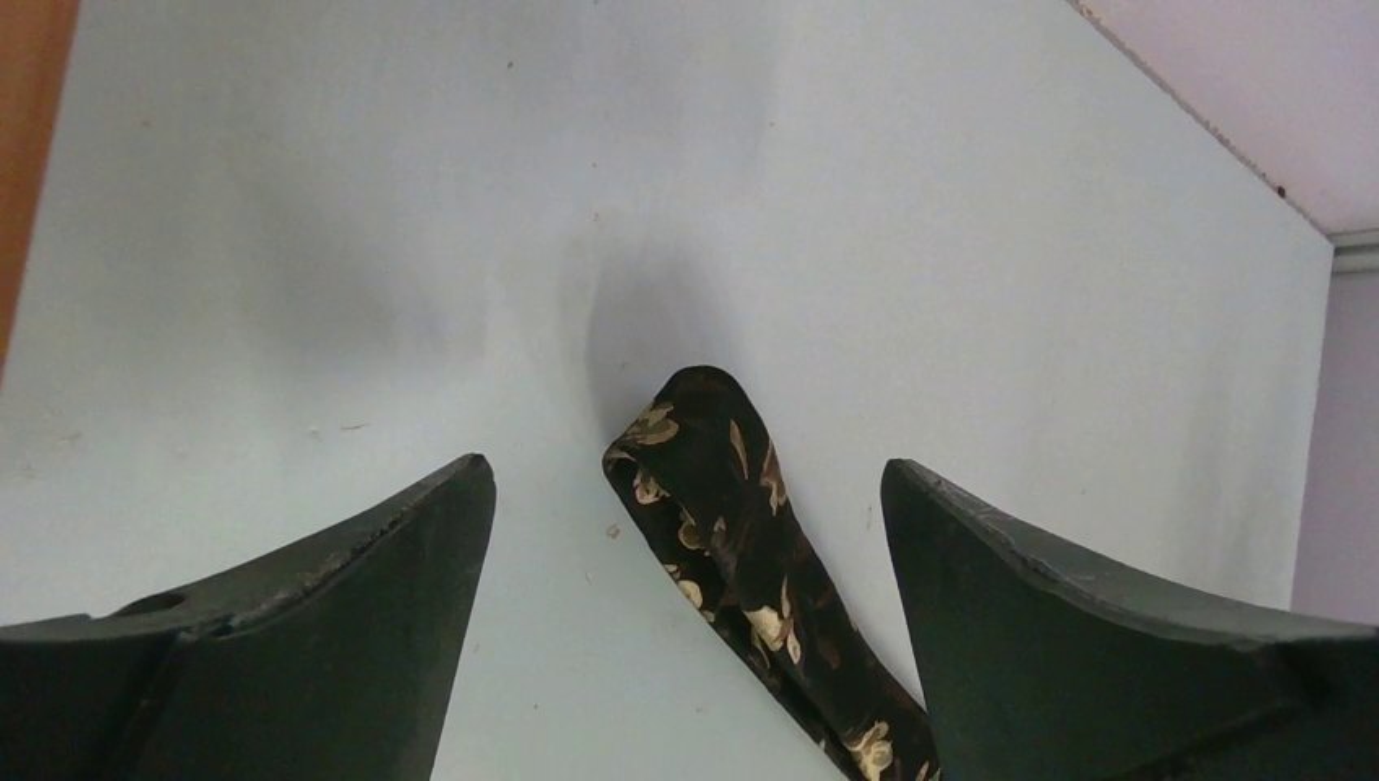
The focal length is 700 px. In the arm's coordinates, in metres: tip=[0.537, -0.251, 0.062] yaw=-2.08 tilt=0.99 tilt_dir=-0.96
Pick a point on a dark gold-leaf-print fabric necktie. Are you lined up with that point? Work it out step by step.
Dark gold-leaf-print fabric necktie: pixel (691, 464)
Spot straight below the gripper: (634, 464)
Offset right in the picture ≈ 0.013 m
Offset up in the picture ≈ 0.000 m
Picture right, in the arm's axes = (cos(yaw), sin(yaw)) = (cos(-2.08), sin(-2.08)) = (-0.487, -0.873)
Picture up, in the arm's axes = (-sin(yaw), cos(yaw)) = (0.873, -0.487)
Move = offset right · picture right + offset up · picture up = 0.013 · (-0.487, -0.873) + 0.000 · (0.873, -0.487) = (-0.006, -0.011) m
Goal = tip + move = (0.537, -0.251) + (-0.006, -0.011) = (0.531, -0.262) m
Length of the move = √((-0.006)² + (-0.011)²) = 0.013 m
Lined up (within 0.02 m)? 0.013 < 0.02, so yes
